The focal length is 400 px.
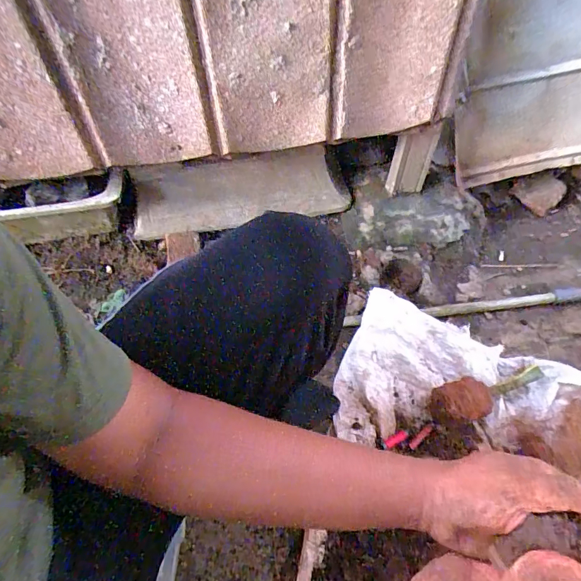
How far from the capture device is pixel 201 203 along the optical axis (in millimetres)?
935

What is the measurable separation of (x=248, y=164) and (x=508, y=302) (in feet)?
2.09

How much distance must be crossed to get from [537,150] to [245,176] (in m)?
0.63

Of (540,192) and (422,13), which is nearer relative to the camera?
(422,13)

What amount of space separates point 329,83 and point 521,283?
61.7 centimetres

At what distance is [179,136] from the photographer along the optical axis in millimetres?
664

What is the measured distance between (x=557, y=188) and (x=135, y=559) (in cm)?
110.9

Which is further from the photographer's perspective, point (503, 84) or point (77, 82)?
point (503, 84)

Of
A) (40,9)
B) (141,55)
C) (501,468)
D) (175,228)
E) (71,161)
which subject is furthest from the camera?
(175,228)

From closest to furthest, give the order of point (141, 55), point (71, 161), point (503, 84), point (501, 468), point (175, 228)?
1. point (501, 468)
2. point (141, 55)
3. point (71, 161)
4. point (503, 84)
5. point (175, 228)

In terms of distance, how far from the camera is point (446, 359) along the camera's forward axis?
0.78 metres

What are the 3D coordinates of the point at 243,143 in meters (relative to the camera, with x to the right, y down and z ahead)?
(-0.080, -0.249, 0.681)

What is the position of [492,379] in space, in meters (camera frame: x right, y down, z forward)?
(0.383, 0.168, 0.761)

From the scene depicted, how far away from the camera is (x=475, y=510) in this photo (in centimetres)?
28.8

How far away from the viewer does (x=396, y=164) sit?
0.82 metres

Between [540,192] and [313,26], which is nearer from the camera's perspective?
[313,26]

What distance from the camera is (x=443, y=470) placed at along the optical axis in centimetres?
32.1

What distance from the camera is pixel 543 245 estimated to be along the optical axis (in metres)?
0.94

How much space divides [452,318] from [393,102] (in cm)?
44.0

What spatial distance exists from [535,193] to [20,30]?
1.05 metres

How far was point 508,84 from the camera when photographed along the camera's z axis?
0.75 metres

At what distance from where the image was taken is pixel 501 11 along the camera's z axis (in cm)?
64.1

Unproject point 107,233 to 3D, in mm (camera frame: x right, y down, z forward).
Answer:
(-422, -131, 924)
